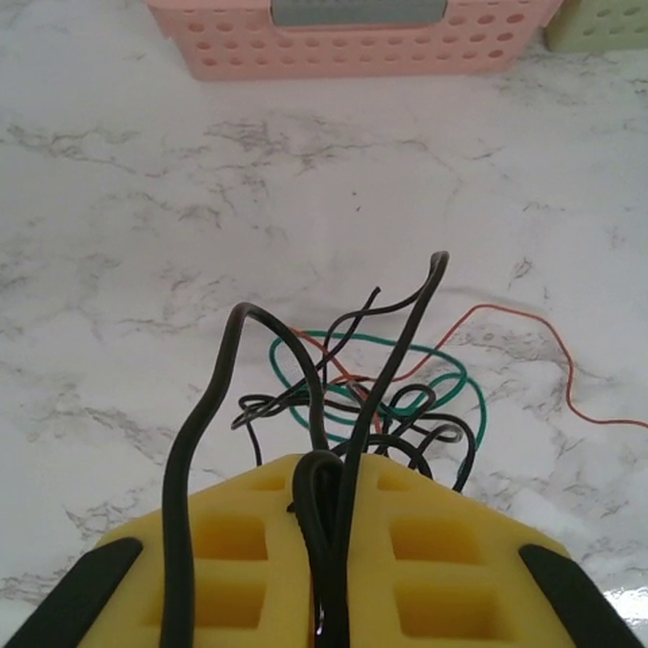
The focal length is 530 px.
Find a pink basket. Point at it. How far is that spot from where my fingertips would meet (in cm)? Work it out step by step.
Where the fingertips would meet: at (331, 487), depth ≈ 9.5 cm
Pink basket: at (227, 39), depth ≈ 26.8 cm
Forward = object depth - fingertip depth = 26.8 - 9.5 = 17.3 cm
Right of the fingertips ≈ -5.1 cm
Down from the fingertips ≈ -17.5 cm
Total distance = sqrt(forward^2 + right^2 + down^2) = sqrt(17.3^2 + (-5.1)^2 + (-17.5)^2) = 25.1 cm
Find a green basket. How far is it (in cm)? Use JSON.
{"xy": [585, 26], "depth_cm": 28.8}
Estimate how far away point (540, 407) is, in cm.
29.1
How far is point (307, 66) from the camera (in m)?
0.302
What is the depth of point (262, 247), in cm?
30.6
